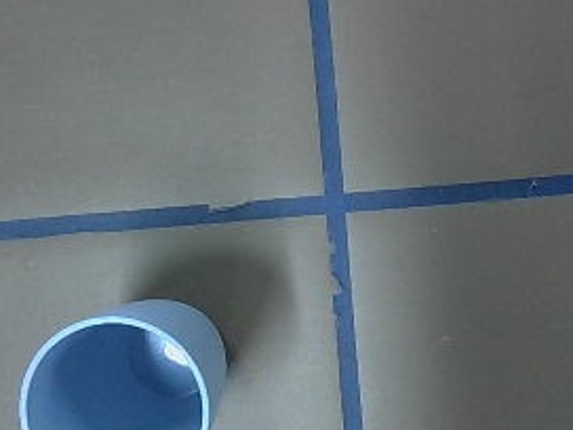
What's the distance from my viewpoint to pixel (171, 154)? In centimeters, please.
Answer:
49.9
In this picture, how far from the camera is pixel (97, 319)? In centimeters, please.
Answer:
41.0
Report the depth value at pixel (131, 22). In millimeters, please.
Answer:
494
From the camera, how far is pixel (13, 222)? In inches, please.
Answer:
20.1
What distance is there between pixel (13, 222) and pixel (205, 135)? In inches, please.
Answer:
4.2
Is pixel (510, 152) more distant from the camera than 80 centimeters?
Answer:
No
